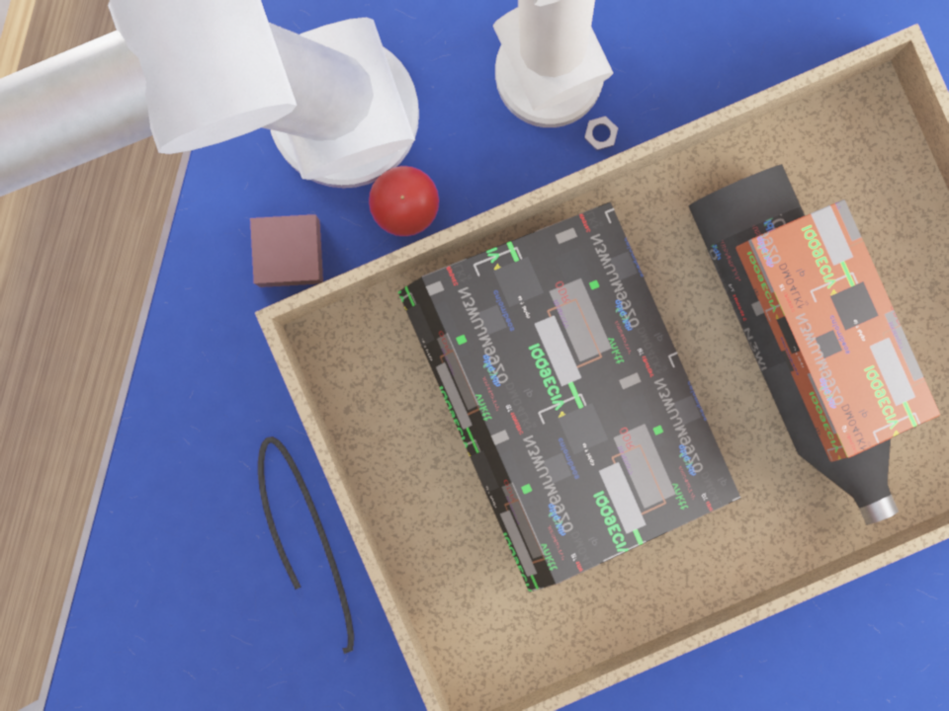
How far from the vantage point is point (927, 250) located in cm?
230.2

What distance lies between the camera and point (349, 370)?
90.65 inches

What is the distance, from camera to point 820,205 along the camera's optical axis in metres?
2.304

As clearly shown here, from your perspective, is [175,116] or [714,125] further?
[714,125]

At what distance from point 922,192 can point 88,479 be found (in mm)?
1264

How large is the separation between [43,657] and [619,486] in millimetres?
1206

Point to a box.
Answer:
(568, 396)

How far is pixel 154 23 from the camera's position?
1.763 m

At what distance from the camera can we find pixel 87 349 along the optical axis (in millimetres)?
2932

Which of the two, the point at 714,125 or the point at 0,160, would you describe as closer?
the point at 0,160

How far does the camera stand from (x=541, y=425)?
2.187 meters

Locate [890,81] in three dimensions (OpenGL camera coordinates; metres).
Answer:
(0.363, 0.240, -2.307)

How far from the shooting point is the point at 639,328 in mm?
2240

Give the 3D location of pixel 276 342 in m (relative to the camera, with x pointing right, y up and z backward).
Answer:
(-0.164, 0.011, -2.187)

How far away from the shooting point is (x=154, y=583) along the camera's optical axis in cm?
230.1

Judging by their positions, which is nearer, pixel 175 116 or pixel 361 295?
pixel 175 116

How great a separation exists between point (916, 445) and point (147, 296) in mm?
1253

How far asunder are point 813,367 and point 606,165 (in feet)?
0.784
